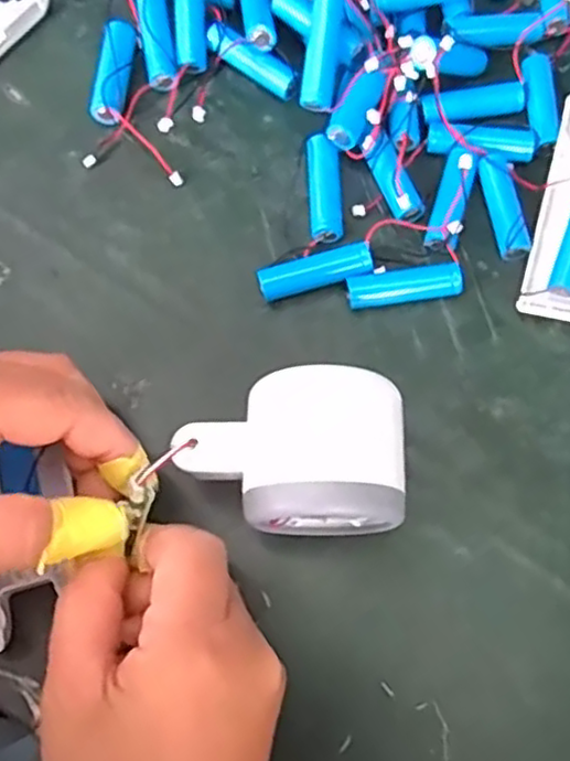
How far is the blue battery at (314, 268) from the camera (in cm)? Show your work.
Edge pixels: (259, 288), (371, 256)
Actual size ≈ 5.2 cm
Apparent size = √((371 − 259)² + (288 − 256)²) = 116 px
Focal length ≈ 730 px
Depth = focal length × actual size / apparent size = 730 × 5.2 / 116 = 32.7 cm
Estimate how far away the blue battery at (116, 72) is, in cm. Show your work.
Edge pixels: (124, 21), (103, 125)
Actual size ≈ 5.1 cm
Apparent size = √((124 − 103)² + (125 − 21)²) = 106 px
Depth = focal length × actual size / apparent size = 730 × 5.1 / 106 = 35.1 cm
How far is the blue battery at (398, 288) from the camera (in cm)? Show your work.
Edge pixels: (347, 294), (463, 277)
Actual size ≈ 5.2 cm
Apparent size = √((463 − 347)² + (294 − 277)²) = 117 px
Depth = focal length × actual size / apparent size = 730 × 5.2 / 117 = 32.4 cm
